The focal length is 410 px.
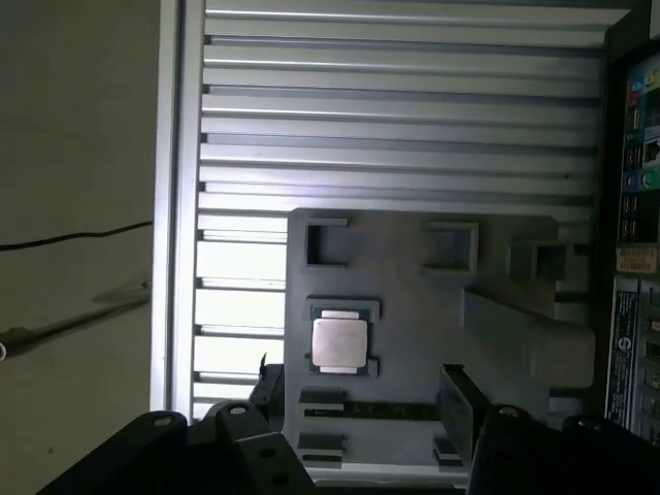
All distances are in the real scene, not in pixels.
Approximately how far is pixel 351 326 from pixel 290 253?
0.08 metres

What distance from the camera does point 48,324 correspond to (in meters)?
1.21

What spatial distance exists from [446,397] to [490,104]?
10.56 inches

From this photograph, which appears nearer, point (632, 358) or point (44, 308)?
point (632, 358)

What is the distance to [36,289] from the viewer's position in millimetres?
1203

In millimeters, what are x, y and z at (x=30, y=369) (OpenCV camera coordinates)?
(-905, 353, 1212)

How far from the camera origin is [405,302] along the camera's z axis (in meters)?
0.33

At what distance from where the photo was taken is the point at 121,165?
1187 millimetres

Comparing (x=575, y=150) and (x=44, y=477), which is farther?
(x=44, y=477)

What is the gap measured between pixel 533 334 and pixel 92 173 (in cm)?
130.4

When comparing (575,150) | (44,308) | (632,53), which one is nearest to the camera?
(632,53)

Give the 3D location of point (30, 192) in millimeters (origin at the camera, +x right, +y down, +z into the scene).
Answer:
(-889, -178, 1191)

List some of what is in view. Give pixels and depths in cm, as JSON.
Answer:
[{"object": "cpu", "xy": [341, 343], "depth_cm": 31.6}, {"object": "grey fixture plate", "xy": [413, 299], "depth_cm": 32.8}]

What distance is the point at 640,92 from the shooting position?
0.29 meters

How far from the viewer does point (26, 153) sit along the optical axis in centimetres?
118.8

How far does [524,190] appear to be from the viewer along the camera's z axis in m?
0.33

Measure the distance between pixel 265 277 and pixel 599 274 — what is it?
267mm

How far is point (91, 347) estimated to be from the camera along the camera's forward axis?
120.6 cm
